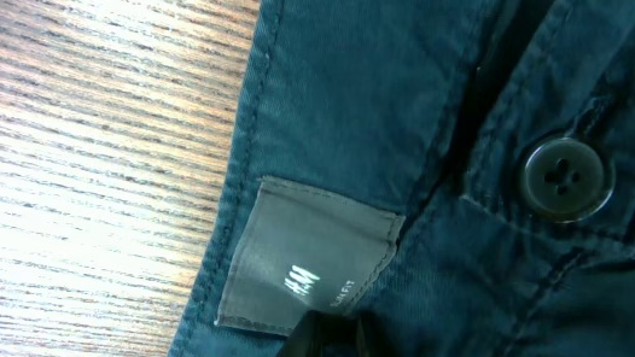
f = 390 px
Prompt: Give me the direct distance from the point at (157,145) to the grey label near (306,257).
a. 2 cm
b. 8 cm
c. 1 cm
d. 4 cm
Response: d.

Prompt: So how far away from us is the point at (621,241) in this picture?
a. 67 cm
b. 33 cm
c. 8 cm
d. 16 cm
Response: c.

Prompt: Quick one: depth of the grey label near (306,257)?
a. 50 cm
b. 28 cm
c. 16 cm
d. 9 cm
Response: d.

Prompt: Estimate depth: the point at (373,282).
a. 3 cm
b. 9 cm
c. 5 cm
d. 2 cm
Response: b.

